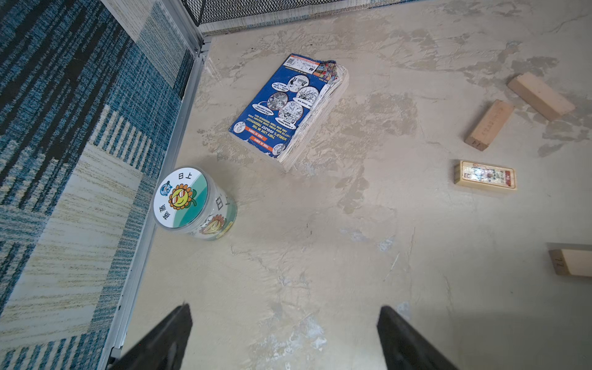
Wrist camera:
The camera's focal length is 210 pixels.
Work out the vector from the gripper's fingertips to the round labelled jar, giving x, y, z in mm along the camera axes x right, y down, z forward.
(-109, -16, 159)
